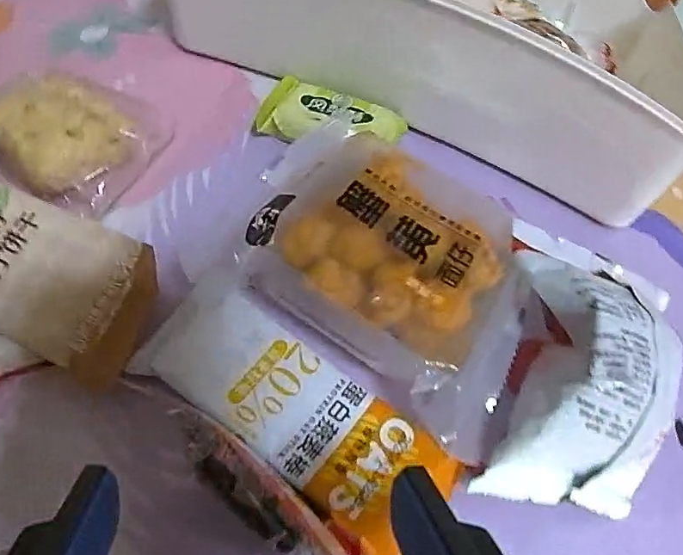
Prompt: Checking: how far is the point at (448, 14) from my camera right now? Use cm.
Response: ~21 centimeters.

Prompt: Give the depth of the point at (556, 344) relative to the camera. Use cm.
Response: ~18 centimeters.

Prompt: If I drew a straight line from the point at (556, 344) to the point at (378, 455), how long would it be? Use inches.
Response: ~3 inches.

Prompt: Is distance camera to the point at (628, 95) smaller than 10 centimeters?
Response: No.

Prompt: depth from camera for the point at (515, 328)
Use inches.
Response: ~8 inches.

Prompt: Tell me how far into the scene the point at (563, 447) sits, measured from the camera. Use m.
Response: ~0.16 meters.

